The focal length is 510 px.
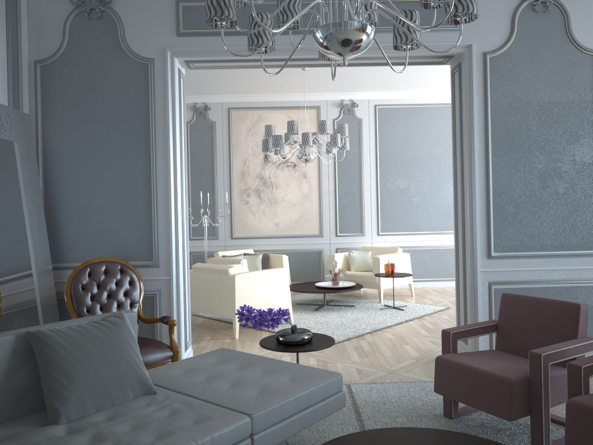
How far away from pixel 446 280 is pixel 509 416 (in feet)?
17.0

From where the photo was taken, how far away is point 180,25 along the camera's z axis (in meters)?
3.54

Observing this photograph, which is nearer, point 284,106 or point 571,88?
point 571,88

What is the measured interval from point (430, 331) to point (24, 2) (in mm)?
4104

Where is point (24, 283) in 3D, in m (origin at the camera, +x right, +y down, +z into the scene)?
(-1.64, 0.42, 3.10)

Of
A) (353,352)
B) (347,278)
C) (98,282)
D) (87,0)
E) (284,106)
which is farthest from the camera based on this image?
(284,106)

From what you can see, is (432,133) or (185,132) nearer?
(185,132)

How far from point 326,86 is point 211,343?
3824 mm

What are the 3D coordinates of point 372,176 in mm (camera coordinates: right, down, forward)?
(1071, -521, 7218)

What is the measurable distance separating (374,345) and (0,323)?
2674mm

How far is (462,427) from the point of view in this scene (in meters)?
2.55

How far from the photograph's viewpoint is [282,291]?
496 cm

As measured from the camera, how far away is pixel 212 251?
719 centimetres

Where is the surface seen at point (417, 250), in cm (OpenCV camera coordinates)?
(170, 52, 723)

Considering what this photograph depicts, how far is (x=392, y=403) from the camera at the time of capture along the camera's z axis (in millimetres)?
2883

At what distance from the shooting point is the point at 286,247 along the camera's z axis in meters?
7.21

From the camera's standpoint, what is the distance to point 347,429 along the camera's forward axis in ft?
8.40

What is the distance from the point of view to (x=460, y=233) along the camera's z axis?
3.75 m

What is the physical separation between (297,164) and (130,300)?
420 centimetres

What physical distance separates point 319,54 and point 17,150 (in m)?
2.10

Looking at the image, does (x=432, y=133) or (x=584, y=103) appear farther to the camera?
(x=432, y=133)

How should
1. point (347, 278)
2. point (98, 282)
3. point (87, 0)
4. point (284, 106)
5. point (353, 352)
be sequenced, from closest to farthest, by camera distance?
point (98, 282) < point (87, 0) < point (353, 352) < point (347, 278) < point (284, 106)

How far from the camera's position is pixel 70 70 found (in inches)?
139
